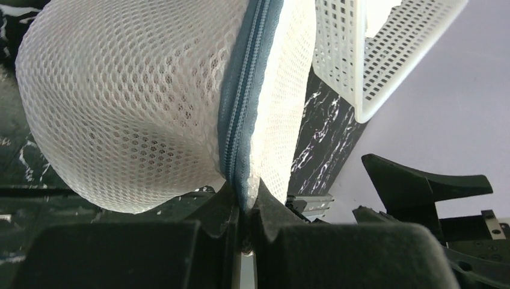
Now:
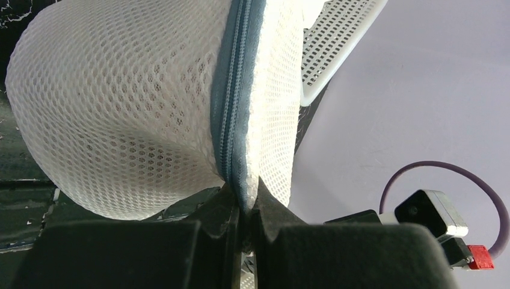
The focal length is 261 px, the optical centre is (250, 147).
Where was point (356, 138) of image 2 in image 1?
[412, 156]
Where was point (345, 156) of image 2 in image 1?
hidden
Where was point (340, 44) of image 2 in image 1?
[406, 54]
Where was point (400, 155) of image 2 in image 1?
hidden
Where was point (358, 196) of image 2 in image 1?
hidden
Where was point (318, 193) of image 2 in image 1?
hidden
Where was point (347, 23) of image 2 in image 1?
[415, 31]
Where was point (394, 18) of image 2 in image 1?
[468, 24]
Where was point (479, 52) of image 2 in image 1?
out of view
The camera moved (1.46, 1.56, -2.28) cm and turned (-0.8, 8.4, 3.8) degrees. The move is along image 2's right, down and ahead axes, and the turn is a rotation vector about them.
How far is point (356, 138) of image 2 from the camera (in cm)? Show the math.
In image 1: (412, 156)
Lens distortion: small
Without the rotation = (412, 156) rotated by (0.8, -8.4, -3.8) degrees = (363, 143)
Disparity in x = 363 - 356 = 7 px, too small to triangulate
Depth by eye ≈ 75.6 cm
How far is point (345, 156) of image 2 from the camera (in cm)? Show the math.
In image 1: hidden, so can't triangulate
Depth by eye ≈ 76.6 cm
